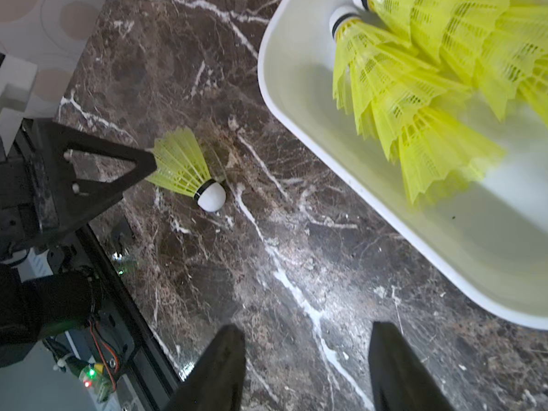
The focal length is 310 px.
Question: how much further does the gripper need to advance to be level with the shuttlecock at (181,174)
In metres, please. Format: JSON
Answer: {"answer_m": 0.193}

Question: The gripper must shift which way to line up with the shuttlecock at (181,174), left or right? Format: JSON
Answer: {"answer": "left"}

